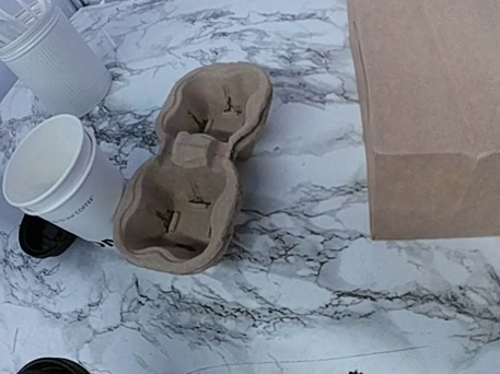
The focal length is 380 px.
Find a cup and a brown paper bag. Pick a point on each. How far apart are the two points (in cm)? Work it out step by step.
Cup: at (82, 199), depth ≈ 28.6 cm
Brown paper bag: at (456, 35), depth ≈ 19.9 cm
Offset across the image ≈ 29.1 cm
Depth offset = 28.6 - 19.9 = 8.7 cm
Total distance = √(offset across the image² + depth offset²) = √(29.1² + 8.7²) = 30.4 cm
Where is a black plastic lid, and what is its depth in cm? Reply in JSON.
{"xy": [43, 240], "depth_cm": 41.9}
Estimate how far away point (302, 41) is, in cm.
41.8
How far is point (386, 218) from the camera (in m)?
0.243
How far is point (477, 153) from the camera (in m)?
0.160
